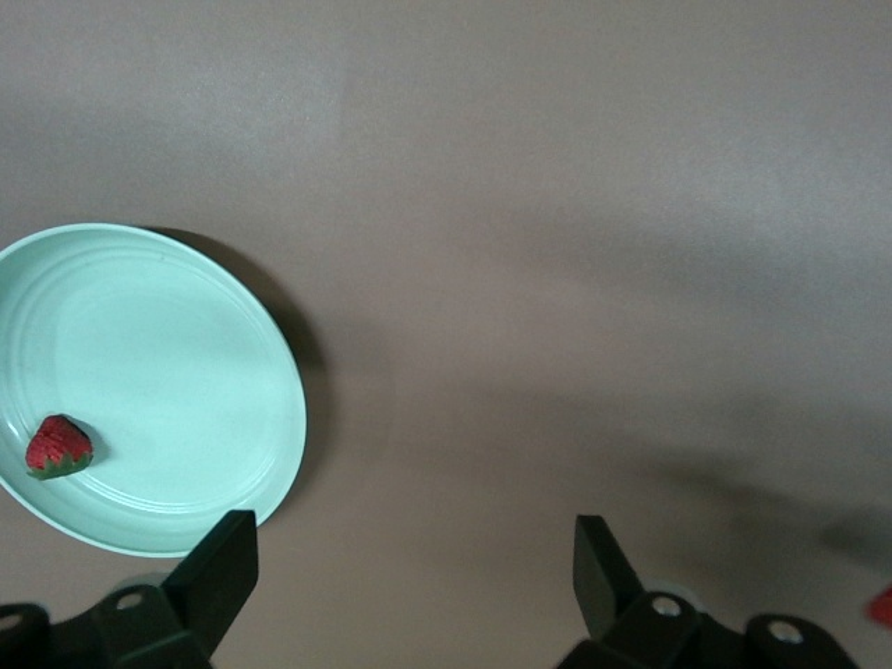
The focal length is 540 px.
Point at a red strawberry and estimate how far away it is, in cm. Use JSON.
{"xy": [60, 449], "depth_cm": 30.8}
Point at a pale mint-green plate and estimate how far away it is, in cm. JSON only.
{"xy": [131, 335], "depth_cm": 30.5}
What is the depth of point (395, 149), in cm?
27.6
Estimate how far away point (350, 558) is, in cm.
34.7
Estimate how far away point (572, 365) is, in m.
0.304
